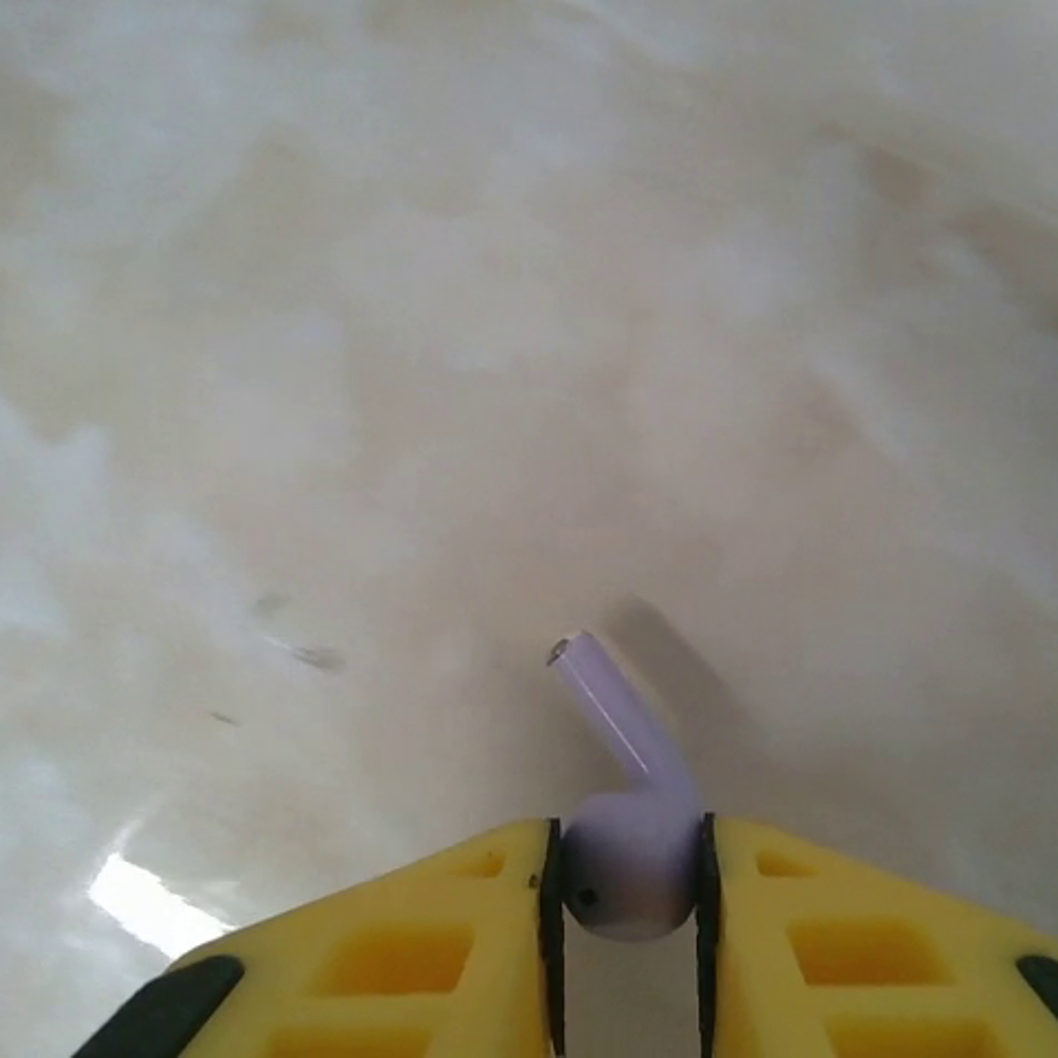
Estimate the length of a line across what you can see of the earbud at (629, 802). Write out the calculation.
True size ≈ 3.0 cm
Edges: (621, 672), (639, 939)
Size in the image = √((639 − 621)² + (939 − 672)²) = 268 px
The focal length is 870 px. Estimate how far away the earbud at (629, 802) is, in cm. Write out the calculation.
Depth = focal length × true size / size in the image = 870 × 3.0 / 268 = 9.7 cm
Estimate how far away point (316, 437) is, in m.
0.117
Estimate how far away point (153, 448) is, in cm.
11.7
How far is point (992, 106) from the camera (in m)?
0.123
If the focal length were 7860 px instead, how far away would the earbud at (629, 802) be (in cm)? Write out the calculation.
Depth = focal length × true size / size in the image = 7860 × 3.0 / 268 = 88.0 cm
